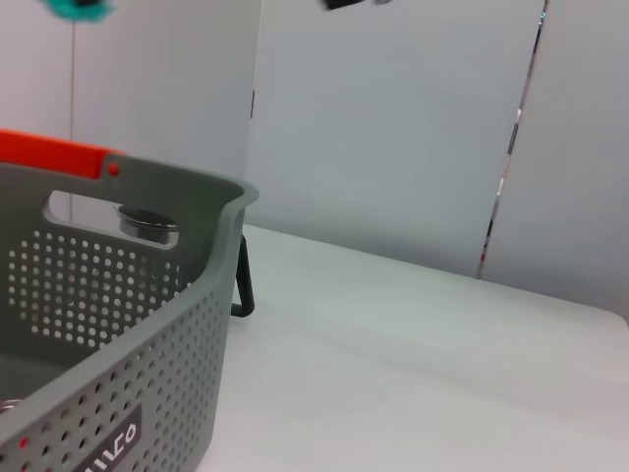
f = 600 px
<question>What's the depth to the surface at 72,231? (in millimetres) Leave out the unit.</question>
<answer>455</answer>
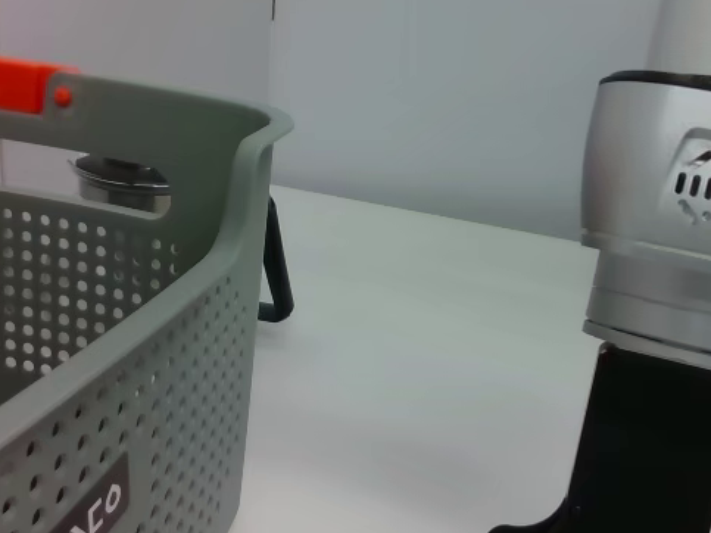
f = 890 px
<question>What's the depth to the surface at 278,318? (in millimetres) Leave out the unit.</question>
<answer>585</answer>
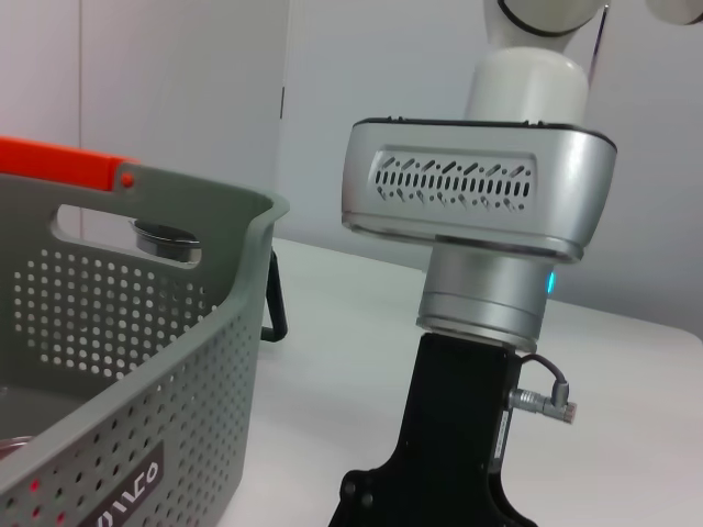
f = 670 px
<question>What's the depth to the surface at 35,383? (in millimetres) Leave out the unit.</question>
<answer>489</answer>
